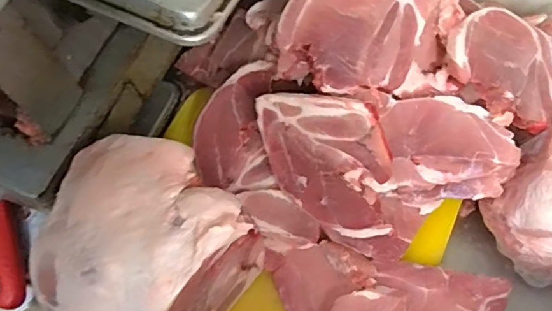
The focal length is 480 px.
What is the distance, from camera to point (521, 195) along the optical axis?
0.479 m

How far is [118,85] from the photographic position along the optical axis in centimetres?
62.7

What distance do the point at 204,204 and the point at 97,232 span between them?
0.097 metres

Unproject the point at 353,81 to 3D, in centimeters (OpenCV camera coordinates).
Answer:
(8.3, -7.7, 50.4)

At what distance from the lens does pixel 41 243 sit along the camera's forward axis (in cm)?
49.1

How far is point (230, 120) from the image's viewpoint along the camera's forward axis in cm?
59.4

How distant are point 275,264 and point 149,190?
167 mm

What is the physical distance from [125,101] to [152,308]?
0.991ft

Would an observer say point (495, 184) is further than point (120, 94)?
No

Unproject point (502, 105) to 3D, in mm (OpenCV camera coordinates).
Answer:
(230, -51, 467)

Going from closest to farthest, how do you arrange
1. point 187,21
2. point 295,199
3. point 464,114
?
point 187,21, point 464,114, point 295,199

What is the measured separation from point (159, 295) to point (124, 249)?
0.054 meters

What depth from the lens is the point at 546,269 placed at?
0.470m

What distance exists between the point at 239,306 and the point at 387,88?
0.964 ft

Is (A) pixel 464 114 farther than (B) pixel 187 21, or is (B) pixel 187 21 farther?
(A) pixel 464 114

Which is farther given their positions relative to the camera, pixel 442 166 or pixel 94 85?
pixel 94 85

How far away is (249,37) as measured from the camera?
656 mm

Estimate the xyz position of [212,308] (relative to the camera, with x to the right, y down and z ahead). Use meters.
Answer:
(-0.063, 0.157, 0.504)

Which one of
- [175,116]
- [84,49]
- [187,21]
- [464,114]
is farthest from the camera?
[175,116]

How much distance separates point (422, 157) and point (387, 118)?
55 mm

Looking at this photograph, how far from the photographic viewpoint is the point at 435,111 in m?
0.482

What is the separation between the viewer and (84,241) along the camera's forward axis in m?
0.457

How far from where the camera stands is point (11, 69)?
0.502 meters
